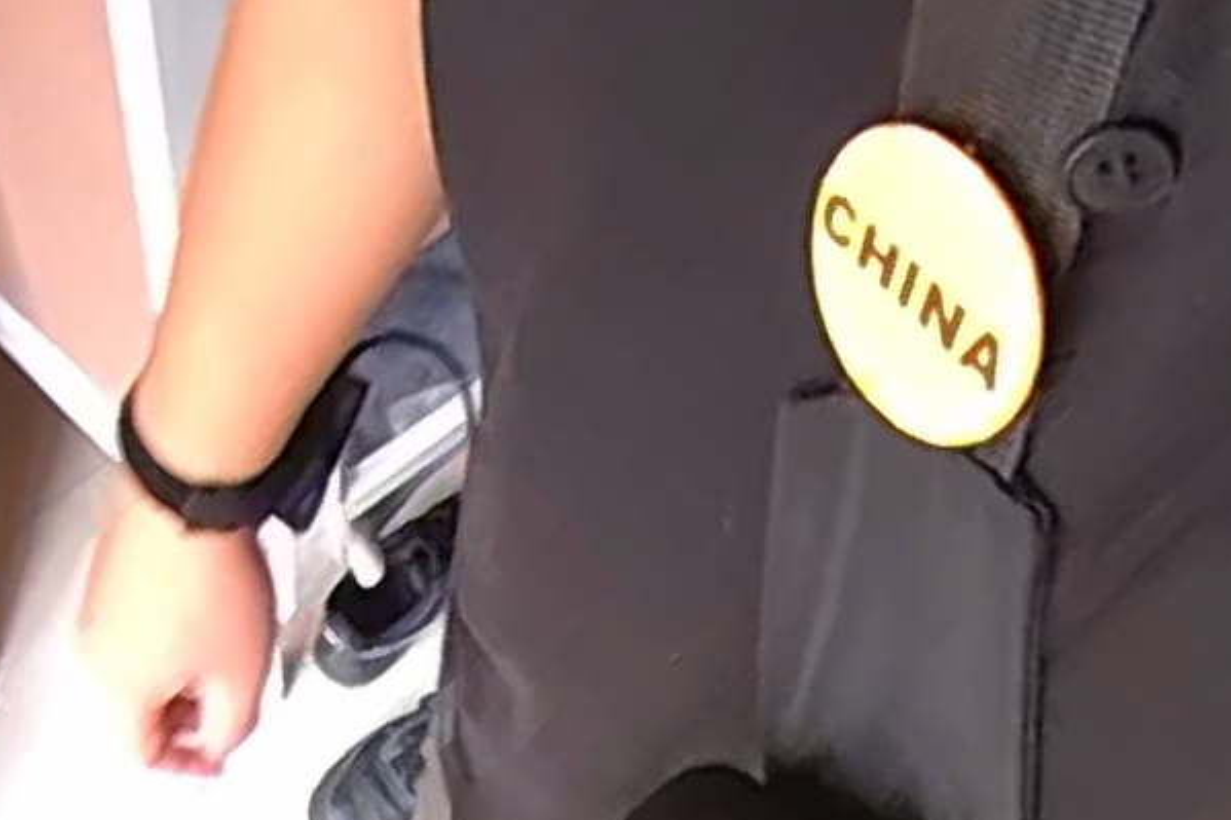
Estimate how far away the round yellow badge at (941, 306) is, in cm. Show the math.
Endpoints: (927, 127), (928, 446)
Actual span ≈ 4.3 cm
Span in pixels = √((928 − 927)² + (446 − 127)²) = 319 px
Focal length ≈ 1600 px
Distance = focal length × actual span ÷ span in pixels = 1600 × 4.3 ÷ 319 = 21.6 cm
